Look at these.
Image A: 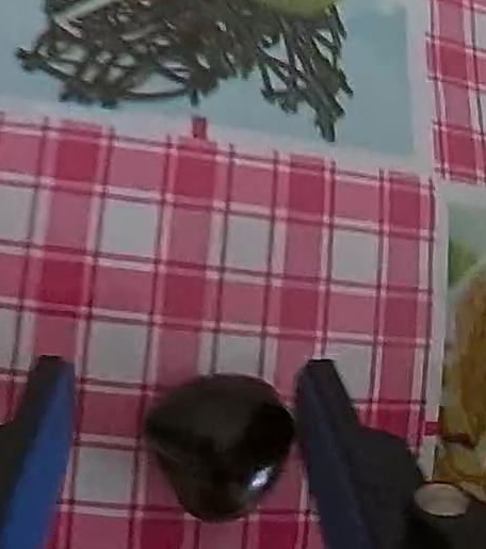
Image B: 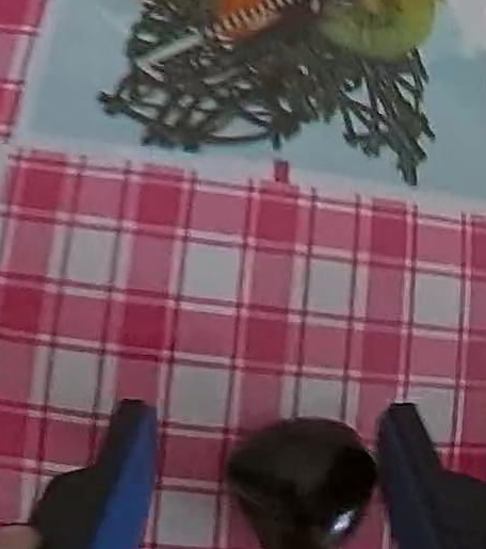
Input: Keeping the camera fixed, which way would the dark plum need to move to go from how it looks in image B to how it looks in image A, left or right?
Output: left
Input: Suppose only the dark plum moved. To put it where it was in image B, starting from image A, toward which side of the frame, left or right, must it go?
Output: right
